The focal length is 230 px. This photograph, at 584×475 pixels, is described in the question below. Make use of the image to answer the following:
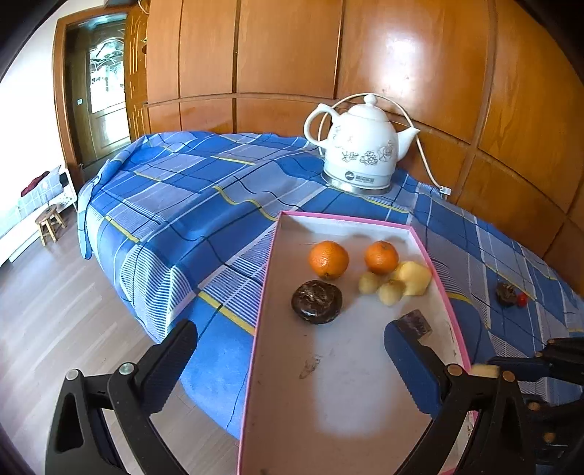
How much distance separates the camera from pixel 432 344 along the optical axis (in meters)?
0.183

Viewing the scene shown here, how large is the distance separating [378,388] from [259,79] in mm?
816

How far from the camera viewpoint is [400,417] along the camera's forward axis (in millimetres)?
133

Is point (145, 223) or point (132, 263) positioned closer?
point (132, 263)

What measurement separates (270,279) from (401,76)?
0.566 m

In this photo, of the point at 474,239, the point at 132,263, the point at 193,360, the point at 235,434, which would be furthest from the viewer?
the point at 474,239

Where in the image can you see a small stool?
[49,223]

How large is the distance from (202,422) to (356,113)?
931 mm

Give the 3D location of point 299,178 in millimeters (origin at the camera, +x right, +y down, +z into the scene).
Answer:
(19, -153, 435)

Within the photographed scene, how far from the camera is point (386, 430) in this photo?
4.96 inches

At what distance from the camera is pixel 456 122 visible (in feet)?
1.178

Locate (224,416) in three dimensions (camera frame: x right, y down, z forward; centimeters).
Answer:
(-5.7, 13.9, 15.1)

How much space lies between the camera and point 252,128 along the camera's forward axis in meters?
0.699

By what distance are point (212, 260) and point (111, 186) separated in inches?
17.51

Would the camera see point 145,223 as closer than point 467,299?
No

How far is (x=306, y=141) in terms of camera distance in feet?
2.051

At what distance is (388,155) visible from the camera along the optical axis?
362 millimetres

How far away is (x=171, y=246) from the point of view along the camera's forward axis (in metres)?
0.265
